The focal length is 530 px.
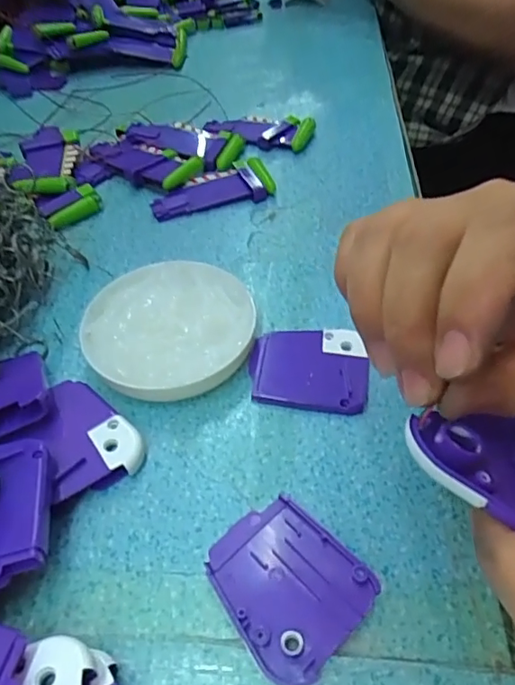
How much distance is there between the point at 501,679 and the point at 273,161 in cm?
35.8

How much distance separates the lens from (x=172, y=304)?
0.933 feet

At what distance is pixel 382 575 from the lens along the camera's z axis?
0.695 feet

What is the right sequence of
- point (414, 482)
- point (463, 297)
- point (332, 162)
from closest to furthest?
point (463, 297) → point (414, 482) → point (332, 162)

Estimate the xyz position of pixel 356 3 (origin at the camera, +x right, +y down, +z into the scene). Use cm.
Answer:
(12.7, -43.3, 67.4)

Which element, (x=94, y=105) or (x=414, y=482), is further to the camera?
(x=94, y=105)

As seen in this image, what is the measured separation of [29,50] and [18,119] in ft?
0.432

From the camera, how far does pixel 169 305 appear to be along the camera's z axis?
11.16 inches

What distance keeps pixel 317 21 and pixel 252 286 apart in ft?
1.564

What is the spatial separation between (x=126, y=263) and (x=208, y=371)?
0.408ft

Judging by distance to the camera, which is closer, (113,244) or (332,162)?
(113,244)

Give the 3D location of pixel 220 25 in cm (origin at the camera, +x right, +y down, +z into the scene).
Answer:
(-4.5, -38.3, 63.8)

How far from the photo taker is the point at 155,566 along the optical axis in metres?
0.218

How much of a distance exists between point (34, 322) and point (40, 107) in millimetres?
299

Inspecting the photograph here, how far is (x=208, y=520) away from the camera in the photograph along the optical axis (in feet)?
0.752

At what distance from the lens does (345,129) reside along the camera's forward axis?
446 mm

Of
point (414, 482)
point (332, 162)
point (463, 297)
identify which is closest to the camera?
point (463, 297)

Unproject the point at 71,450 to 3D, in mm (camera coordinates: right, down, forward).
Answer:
(-84, 49, 239)

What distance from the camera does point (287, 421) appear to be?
0.261 meters

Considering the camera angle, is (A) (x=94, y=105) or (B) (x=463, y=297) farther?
(A) (x=94, y=105)

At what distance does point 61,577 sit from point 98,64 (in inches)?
21.03

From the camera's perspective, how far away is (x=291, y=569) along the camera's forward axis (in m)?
0.212

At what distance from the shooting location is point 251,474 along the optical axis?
0.793 ft
